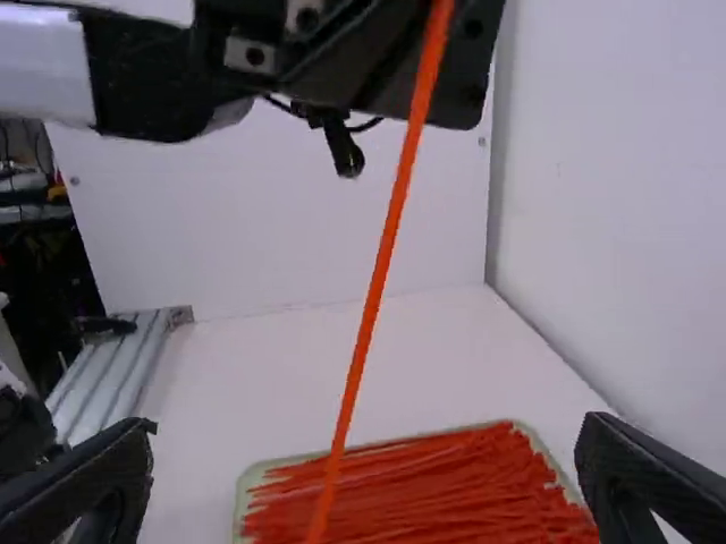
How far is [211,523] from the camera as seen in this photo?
18.98 inches

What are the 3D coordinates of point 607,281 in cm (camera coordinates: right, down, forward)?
(34.8, 0.6, 63.4)

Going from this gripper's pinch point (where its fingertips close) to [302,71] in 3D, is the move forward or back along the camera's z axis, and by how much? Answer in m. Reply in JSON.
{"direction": "forward", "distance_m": 0.036}

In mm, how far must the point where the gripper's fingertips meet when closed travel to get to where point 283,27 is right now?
131

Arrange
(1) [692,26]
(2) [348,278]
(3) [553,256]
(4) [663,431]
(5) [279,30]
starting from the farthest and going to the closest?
(2) [348,278] → (3) [553,256] → (4) [663,431] → (1) [692,26] → (5) [279,30]

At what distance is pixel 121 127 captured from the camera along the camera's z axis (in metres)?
0.223

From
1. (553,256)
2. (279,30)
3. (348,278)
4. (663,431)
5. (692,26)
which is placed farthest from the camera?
(348,278)

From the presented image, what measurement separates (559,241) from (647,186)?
0.631 feet

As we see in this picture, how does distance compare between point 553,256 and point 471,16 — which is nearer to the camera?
point 471,16

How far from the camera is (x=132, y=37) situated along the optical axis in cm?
20.4

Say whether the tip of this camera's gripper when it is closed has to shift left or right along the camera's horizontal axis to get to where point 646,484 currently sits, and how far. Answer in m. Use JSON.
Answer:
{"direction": "right", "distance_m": 0.046}

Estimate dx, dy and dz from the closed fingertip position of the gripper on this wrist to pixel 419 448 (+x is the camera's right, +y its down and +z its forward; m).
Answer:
(0.067, 0.178, 0.458)

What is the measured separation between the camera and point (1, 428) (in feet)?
1.179

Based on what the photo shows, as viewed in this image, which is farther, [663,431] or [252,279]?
[252,279]

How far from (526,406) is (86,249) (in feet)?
2.575

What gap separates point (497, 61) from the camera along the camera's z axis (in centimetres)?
83.5

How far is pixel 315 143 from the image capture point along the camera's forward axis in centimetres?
79.2

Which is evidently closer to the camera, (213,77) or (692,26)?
(213,77)

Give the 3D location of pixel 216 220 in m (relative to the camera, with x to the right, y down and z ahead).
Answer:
(-0.272, -0.104, 0.813)

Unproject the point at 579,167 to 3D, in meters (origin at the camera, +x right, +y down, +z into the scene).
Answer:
(0.323, -0.166, 0.666)

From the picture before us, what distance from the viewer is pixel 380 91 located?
13.6 centimetres

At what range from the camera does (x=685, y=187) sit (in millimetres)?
498

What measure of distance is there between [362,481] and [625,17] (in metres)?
0.656

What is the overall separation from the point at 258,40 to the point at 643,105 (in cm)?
56.5

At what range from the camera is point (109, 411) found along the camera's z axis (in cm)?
61.1

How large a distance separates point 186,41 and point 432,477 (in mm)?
485
